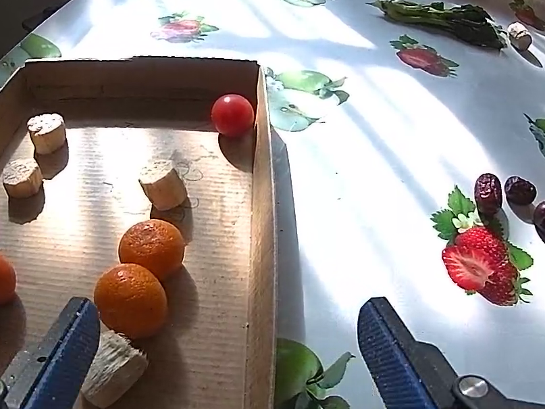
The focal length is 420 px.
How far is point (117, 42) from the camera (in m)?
0.415
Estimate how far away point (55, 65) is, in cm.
31.2
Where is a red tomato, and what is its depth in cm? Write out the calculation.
Pixel: (233, 112)
Edge pixels: (213, 125), (252, 105)
Apparent span = √((252 − 213)² + (125 − 105)²) = 44 px
Actual span ≈ 3.0 cm
Depth = focal length × actual span ÷ apparent span = 420 × 3.0 ÷ 44 = 28.6 cm
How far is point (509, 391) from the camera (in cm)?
16.7
